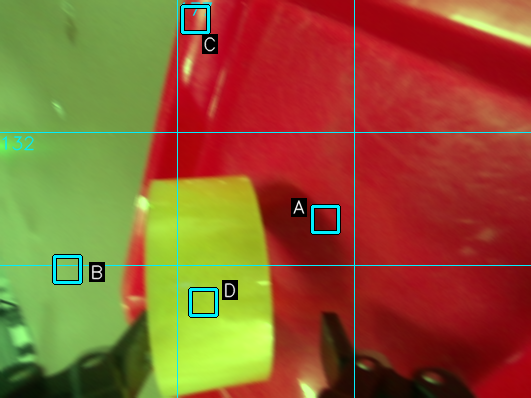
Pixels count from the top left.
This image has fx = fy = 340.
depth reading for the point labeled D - 12.0 centimeters
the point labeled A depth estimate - 19.0 centimeters
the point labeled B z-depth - 52.0 centimeters
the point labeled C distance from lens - 20.5 centimeters
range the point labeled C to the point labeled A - 14.4 centimeters
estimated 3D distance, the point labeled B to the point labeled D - 49.8 centimeters
